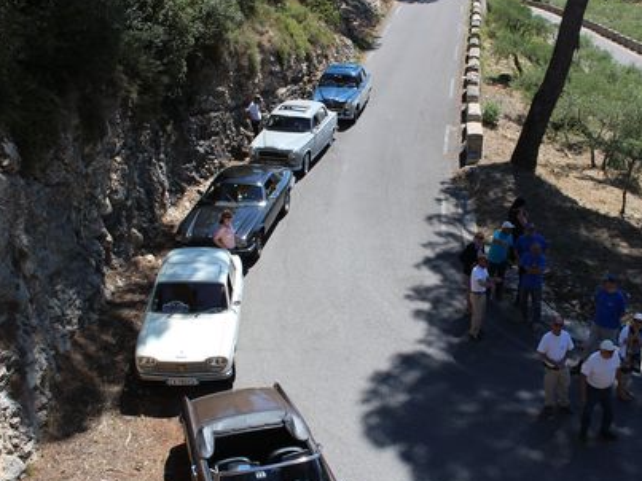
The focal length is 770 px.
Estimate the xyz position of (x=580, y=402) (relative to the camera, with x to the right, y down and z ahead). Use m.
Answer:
(4.09, 2.55, 11.89)

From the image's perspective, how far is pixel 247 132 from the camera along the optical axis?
22581 millimetres

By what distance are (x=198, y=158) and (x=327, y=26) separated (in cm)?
1442

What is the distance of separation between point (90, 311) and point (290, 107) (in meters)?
10.3

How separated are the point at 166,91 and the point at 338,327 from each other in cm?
761

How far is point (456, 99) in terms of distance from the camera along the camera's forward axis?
28.7 metres

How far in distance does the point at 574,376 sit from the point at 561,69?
10.1m

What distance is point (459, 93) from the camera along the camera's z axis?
29.4 metres

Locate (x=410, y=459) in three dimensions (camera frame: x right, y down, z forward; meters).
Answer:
(1.25, 3.05, 10.73)

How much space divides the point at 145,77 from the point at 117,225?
3.30 metres

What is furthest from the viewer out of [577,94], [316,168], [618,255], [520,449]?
[577,94]

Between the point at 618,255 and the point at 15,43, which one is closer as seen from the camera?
the point at 15,43

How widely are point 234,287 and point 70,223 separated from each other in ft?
9.85

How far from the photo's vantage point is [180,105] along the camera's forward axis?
19231 millimetres

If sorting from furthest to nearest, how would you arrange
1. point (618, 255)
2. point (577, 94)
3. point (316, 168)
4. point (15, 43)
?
1. point (577, 94)
2. point (316, 168)
3. point (618, 255)
4. point (15, 43)

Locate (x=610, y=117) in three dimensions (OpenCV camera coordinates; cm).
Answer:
(910, -388, 2351)

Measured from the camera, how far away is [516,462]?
10.6m

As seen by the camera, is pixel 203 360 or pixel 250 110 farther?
pixel 250 110

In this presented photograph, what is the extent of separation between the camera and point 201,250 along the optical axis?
14.3m

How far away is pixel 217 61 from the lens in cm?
2061

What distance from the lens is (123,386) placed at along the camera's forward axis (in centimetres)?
1242

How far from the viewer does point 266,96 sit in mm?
24376
